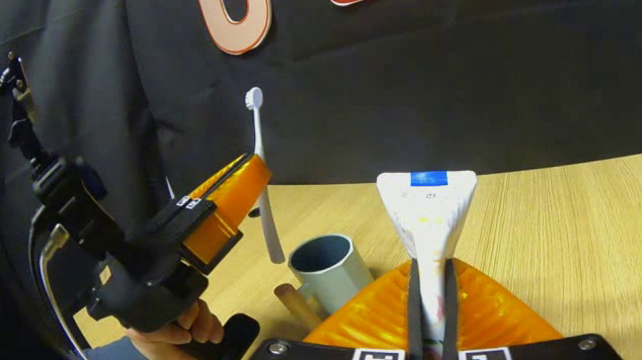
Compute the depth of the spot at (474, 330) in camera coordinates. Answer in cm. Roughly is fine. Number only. 9
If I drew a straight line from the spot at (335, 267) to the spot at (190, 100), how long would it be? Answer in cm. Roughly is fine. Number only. 73
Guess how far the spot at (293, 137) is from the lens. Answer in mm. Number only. 695
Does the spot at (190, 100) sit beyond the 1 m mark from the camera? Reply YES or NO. NO
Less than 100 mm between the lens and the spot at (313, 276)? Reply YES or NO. NO
